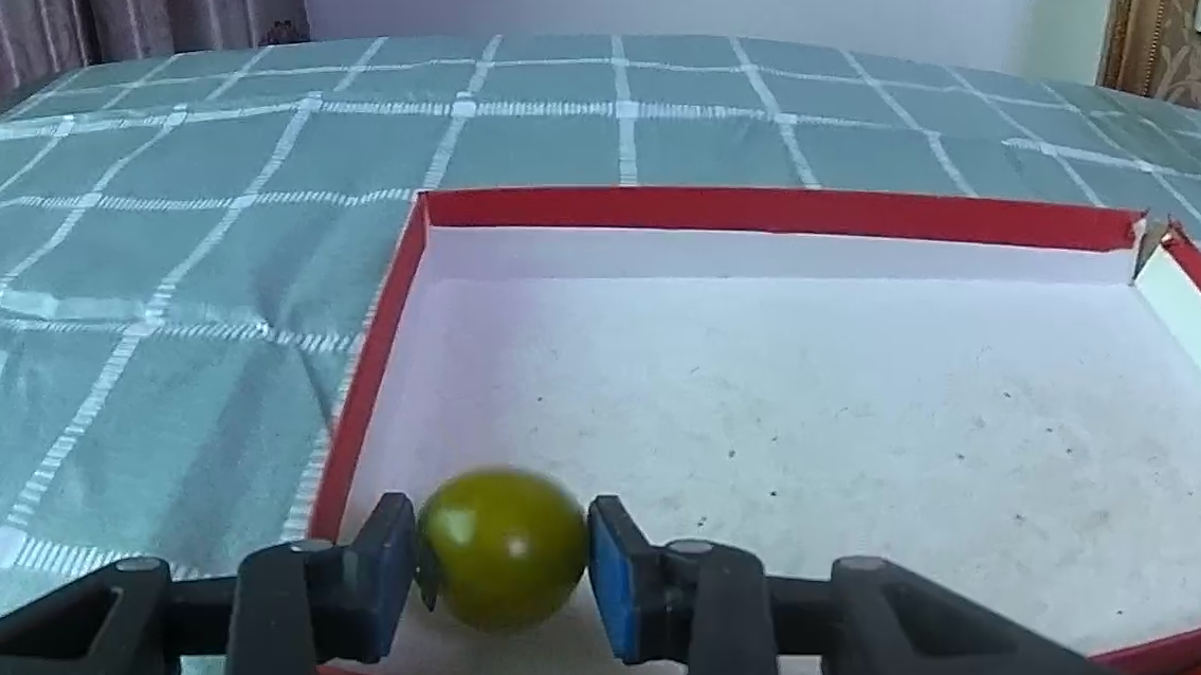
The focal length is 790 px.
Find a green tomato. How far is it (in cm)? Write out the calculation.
Pixel: (499, 530)
Endpoints: (486, 468), (529, 627)
Size in the image = sqrt((529 - 486)^2 + (627 - 468)^2) = 165 px
Real size: about 3.1 cm
Distance = focal length * real size / size in the image = 790 * 3.1 / 165 = 14.8 cm
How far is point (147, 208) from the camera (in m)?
0.35
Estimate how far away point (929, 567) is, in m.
0.17
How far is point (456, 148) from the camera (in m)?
0.39
